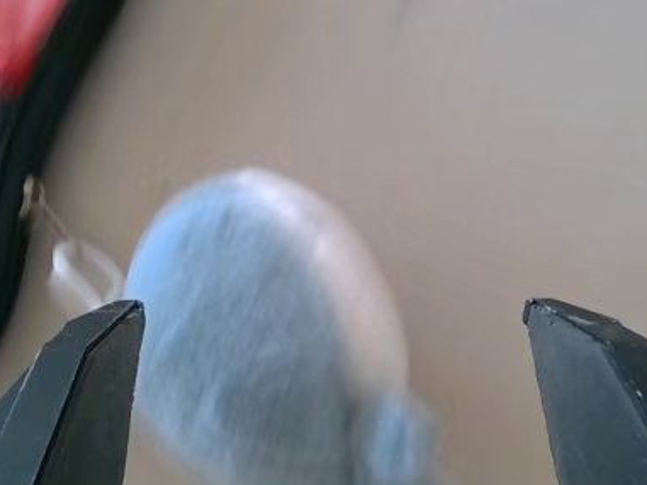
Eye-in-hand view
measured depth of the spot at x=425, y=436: 198 mm.
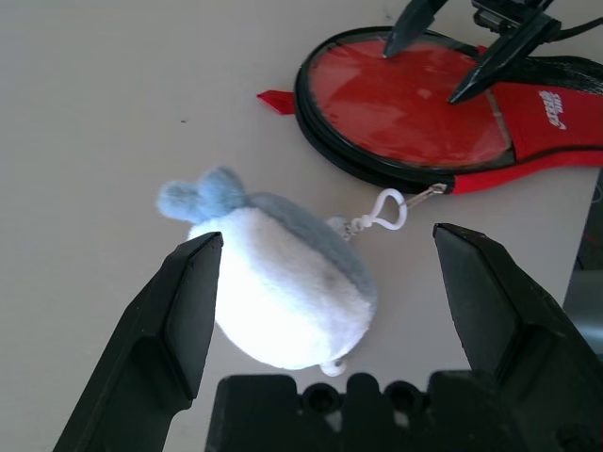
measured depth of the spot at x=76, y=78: 296 mm.
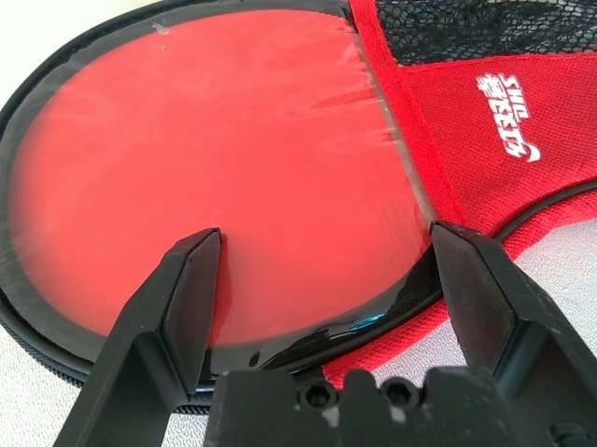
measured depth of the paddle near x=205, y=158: 145 mm.
